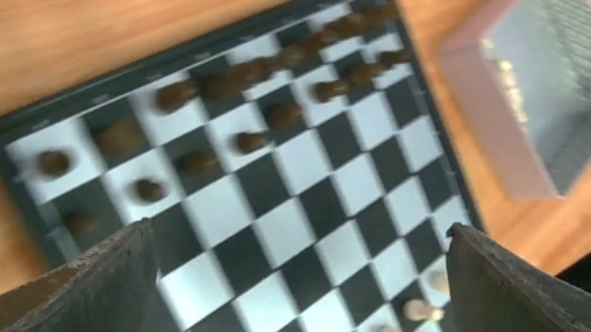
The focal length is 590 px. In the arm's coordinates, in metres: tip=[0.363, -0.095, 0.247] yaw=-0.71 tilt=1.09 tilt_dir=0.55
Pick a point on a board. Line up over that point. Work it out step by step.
Board: pixel (298, 234)
Going straight down, the gripper lands at: (98, 233)
Error right in the image ≈ 0.129 m
Error up in the image ≈ 0.002 m
Image right, in the arm's axes = (cos(yaw), sin(yaw)) = (cos(-0.71), sin(-0.71)) = (0.758, -0.652)
Image up, in the arm's axes = (-sin(yaw), cos(yaw)) = (0.652, 0.758)
Move = error right × image right + error up × image up = 0.129 × (0.758, -0.652) + 0.002 × (0.652, 0.758) = (0.099, -0.083) m
New position = tip + move = (0.363, -0.095) + (0.099, -0.083) = (0.462, -0.178) m
Distance to move = √(0.099² + (-0.083)²) = 0.129 m
Lined up to begin with (within 0.02 m)? 0.129 ≥ 0.02, so no
